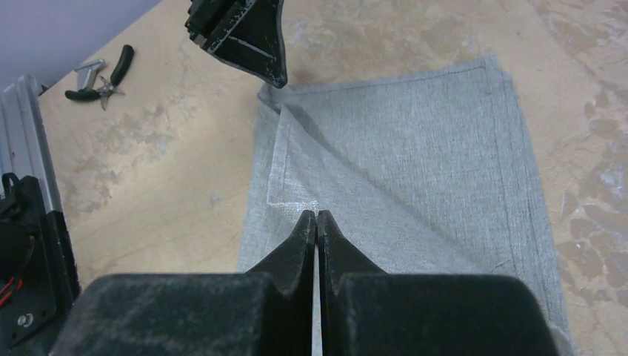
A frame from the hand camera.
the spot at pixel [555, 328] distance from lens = 0.219m.
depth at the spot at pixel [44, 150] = 0.438m.
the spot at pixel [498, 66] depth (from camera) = 0.290m.
